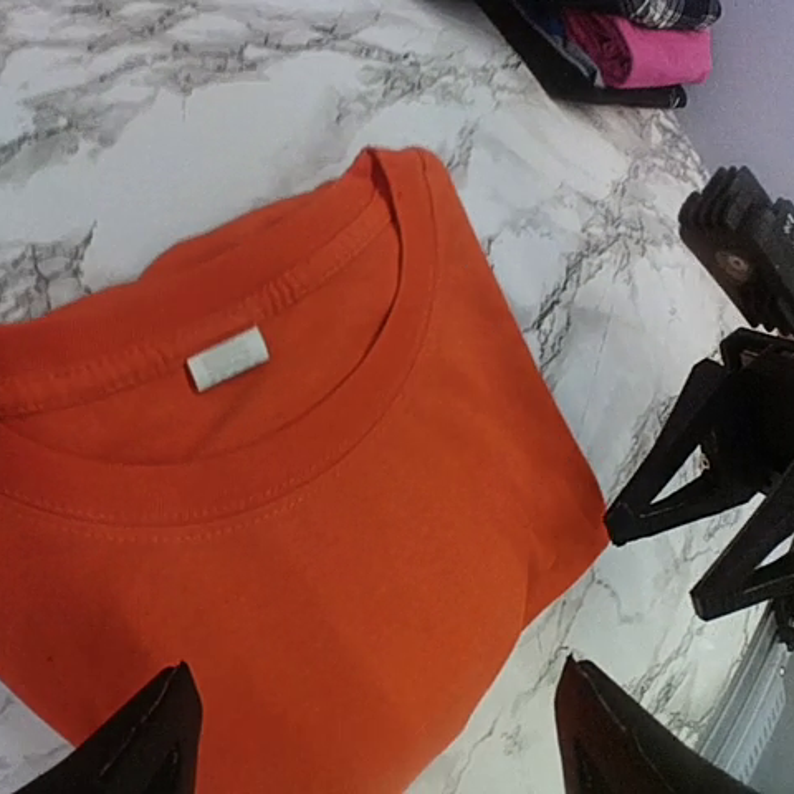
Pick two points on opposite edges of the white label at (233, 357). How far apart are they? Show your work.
Physical size ~ 2.7 cm
Endpoints: (190, 378), (266, 341)
Apparent size = sqrt((266 - 190)**2 + (378 - 341)**2) = 85 px
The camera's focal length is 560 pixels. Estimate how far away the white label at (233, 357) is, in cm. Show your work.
Distance = focal length * physical size / apparent size = 560 * 2.7 / 85 = 17.8 cm
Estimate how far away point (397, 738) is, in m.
0.162
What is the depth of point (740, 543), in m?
0.139
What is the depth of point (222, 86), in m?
0.223
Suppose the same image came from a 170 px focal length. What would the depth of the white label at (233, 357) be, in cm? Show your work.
Distance = focal length * physical size / apparent size = 170 * 2.7 / 85 = 5.4 cm
